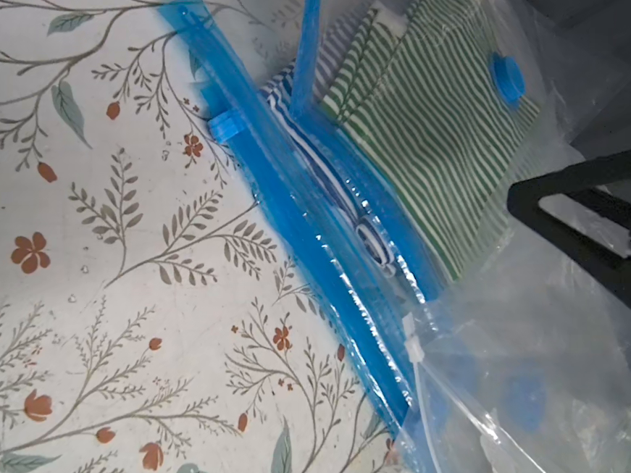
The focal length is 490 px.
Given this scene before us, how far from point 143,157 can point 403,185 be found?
175 millimetres

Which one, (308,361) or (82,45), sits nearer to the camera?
(82,45)

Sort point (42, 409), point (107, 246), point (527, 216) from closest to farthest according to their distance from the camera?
point (42, 409), point (107, 246), point (527, 216)

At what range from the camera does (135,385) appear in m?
0.209

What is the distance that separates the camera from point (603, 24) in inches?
24.72

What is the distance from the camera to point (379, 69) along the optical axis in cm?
36.6

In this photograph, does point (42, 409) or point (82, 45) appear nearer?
point (42, 409)

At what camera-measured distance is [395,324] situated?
0.314m

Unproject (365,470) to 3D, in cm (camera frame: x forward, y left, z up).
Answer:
(29.6, -2.7, -13.0)

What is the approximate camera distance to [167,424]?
0.704 ft

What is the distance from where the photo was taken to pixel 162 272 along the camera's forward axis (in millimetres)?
233

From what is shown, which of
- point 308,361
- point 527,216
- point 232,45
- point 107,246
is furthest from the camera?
point 232,45

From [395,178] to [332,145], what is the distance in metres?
0.051

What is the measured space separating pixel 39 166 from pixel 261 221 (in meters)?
0.127

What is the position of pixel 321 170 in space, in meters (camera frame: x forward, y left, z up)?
(0.304, -0.001, 0.037)

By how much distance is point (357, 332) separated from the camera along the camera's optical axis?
0.301 m

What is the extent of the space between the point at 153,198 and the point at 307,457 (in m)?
0.156

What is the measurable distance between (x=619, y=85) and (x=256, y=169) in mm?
510

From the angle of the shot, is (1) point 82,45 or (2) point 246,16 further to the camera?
(2) point 246,16

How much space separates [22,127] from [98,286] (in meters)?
0.076

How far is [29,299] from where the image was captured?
0.185m

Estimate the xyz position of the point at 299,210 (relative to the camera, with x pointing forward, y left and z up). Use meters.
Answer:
(0.285, 0.011, 0.014)

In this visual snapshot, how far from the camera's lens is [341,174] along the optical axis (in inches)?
12.14
